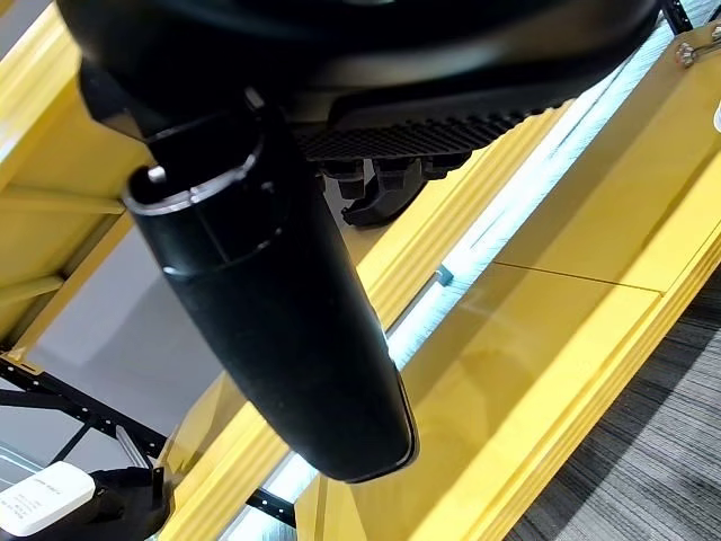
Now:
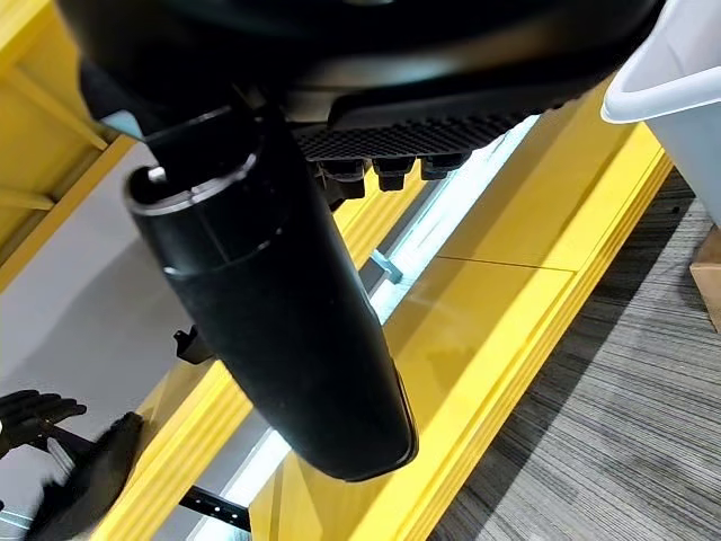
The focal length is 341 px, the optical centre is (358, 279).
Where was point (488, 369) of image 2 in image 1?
[553, 396]
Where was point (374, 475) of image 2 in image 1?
on the gripper
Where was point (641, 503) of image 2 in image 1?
out of view
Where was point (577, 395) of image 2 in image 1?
[653, 427]
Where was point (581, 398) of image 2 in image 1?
[659, 431]
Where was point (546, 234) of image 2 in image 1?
[627, 246]
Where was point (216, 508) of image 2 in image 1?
[264, 502]
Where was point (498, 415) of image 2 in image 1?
[563, 449]
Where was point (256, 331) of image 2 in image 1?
on the gripper
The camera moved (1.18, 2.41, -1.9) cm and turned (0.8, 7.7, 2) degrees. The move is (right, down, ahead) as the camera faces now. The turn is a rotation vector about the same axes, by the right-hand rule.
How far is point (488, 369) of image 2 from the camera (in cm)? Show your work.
Same point in image 1: (553, 396)
Lens distortion: small
Corrected for the turn = (553, 396) rotated by (-0.8, -7.7, -2) degrees = (501, 388)
Disparity in y = 388 - 369 = 19 px
Pixels from centre = 388 - 279 = 109 px
Depth = (focal length · move down - pixels from centre · move ahead) / disparity = (341 · 2.41 - 109 · (-1.9)) / 19 = (821.81 - (-207.1)) / 19 = 1028.91 / 19 = 54.2 cm
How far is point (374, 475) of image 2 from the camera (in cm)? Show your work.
Same point in image 1: it moves with the camera, so can't triangulate
Depth by eye ≈ 8.7 cm
